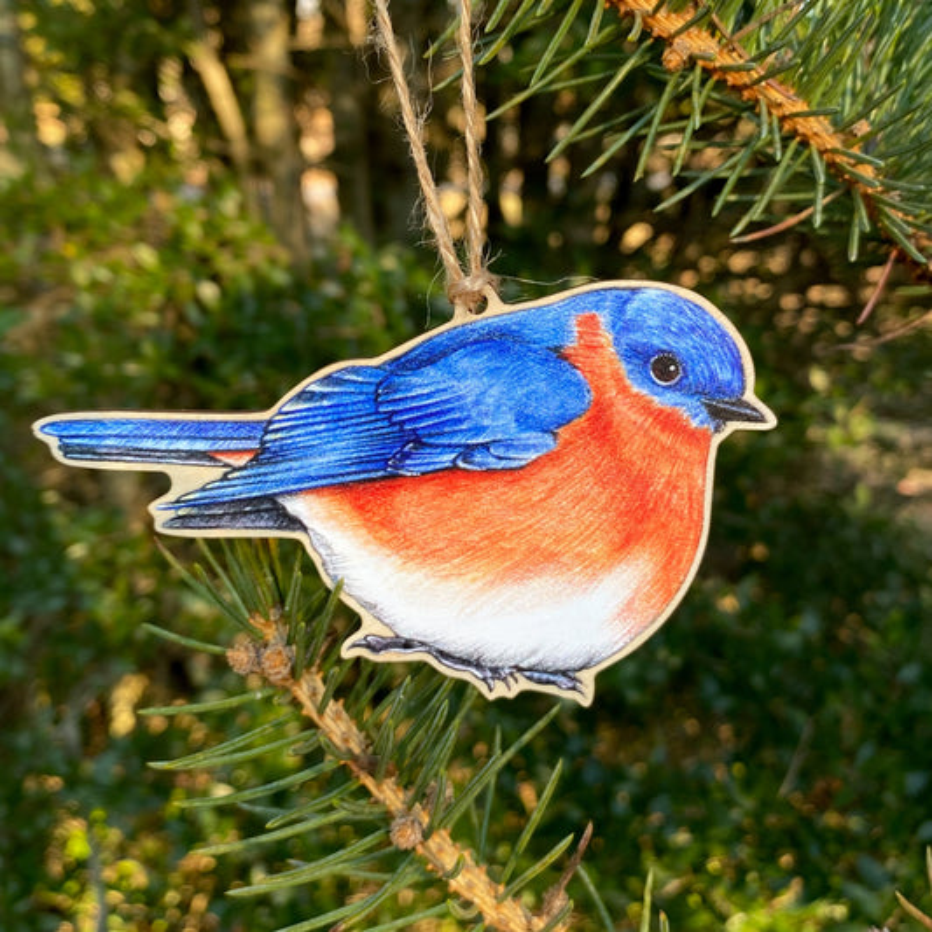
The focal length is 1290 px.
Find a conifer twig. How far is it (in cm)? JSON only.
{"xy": [389, 787], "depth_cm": 16.6}
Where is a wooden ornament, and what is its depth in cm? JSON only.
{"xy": [476, 481], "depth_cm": 17.7}
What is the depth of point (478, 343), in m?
0.179
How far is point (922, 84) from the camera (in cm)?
16.7
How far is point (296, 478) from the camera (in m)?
0.173
